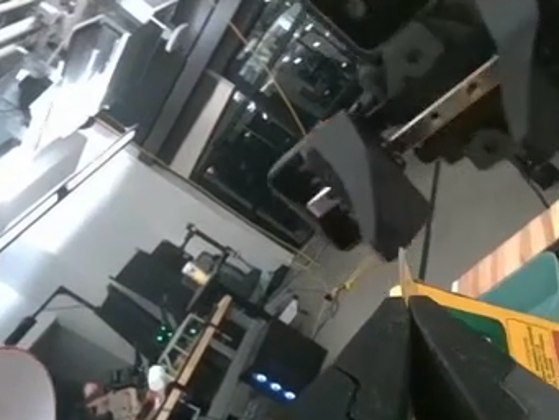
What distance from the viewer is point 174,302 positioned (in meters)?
4.173

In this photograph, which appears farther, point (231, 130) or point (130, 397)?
point (231, 130)

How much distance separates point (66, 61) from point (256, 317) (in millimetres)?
2283

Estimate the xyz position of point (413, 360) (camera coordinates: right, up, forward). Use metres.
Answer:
(0.022, -0.025, 0.084)

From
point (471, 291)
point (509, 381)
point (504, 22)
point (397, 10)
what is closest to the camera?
point (509, 381)

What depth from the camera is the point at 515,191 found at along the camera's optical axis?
2.630 meters

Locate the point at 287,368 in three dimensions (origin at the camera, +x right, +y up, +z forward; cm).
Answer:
(6.4, -109.2, 366.6)

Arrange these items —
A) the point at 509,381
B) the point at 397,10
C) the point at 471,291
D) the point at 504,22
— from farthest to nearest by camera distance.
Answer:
the point at 471,291 > the point at 397,10 > the point at 504,22 > the point at 509,381

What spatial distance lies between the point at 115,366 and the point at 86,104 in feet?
6.757

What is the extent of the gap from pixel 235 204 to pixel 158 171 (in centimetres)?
76.2

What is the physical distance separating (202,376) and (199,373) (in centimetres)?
3.2

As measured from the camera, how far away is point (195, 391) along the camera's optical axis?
3655 mm

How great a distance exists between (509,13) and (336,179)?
9.0cm

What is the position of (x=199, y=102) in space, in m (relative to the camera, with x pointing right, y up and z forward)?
(-0.687, 0.946, 4.886)

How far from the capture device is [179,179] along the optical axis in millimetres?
5184

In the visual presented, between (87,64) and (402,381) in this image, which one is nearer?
(402,381)

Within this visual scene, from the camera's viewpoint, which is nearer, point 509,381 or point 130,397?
point 509,381

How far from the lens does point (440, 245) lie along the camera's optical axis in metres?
3.127

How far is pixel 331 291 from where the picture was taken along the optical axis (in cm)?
439.4

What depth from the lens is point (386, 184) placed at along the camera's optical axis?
0.193 m

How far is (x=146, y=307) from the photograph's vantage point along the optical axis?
4096mm

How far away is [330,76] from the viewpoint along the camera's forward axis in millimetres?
4507

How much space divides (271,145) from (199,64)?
0.911 meters
